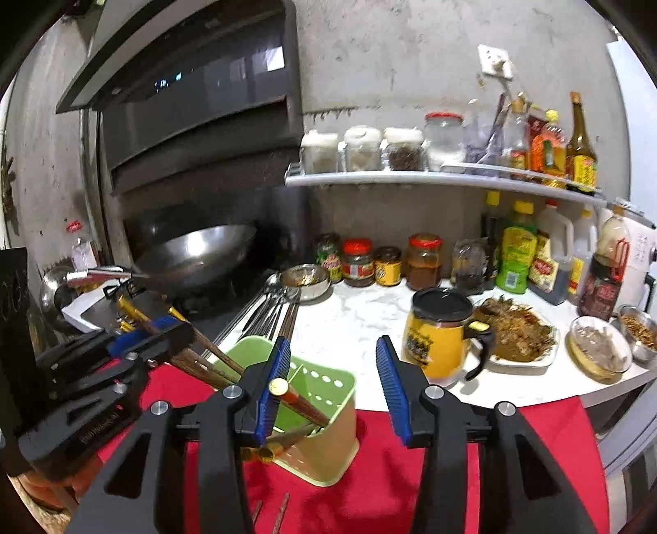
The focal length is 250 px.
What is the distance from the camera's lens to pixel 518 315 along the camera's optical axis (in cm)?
41.9

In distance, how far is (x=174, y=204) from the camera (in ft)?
2.442

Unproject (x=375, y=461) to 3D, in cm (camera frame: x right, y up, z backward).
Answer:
(5.2, -21.7, -24.4)

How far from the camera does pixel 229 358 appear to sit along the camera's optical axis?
0.201 meters

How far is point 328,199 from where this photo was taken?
0.637 meters

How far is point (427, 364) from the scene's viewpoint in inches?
11.97

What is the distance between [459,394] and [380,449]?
0.487 feet

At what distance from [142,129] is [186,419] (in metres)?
0.982

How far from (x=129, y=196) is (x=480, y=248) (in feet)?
4.182

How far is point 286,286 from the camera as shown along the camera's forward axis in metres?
0.598

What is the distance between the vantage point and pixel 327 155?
503 millimetres

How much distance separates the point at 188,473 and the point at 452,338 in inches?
15.21

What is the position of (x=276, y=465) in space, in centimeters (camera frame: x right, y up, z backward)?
(-6.8, -22.7, -24.4)

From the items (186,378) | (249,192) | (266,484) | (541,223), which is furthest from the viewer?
(249,192)

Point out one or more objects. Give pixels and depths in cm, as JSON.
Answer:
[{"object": "green perforated utensil holder", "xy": [329, 448], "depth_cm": 19.2}, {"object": "yellow mug", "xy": [439, 333], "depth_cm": 28.6}]

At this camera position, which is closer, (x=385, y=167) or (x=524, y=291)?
(x=385, y=167)

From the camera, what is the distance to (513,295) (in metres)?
0.536

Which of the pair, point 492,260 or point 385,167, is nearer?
point 385,167
